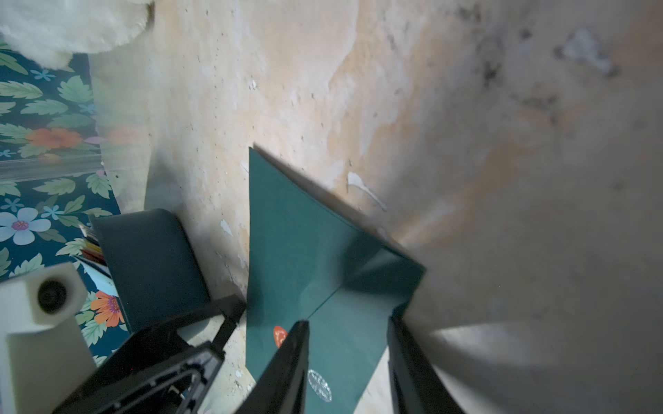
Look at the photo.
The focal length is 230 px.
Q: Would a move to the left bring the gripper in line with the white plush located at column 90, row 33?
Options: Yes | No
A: Yes
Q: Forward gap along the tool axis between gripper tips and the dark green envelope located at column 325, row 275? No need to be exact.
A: 2 cm
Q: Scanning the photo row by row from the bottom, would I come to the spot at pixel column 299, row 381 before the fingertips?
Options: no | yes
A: yes
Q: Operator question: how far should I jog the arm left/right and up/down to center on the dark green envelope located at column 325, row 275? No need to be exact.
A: left 1 cm / up 1 cm
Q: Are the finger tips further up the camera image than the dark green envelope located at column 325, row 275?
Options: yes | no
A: no
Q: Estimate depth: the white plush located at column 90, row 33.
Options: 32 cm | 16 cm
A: 16 cm
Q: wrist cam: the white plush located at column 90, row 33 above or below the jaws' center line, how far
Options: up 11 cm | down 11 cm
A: up 11 cm
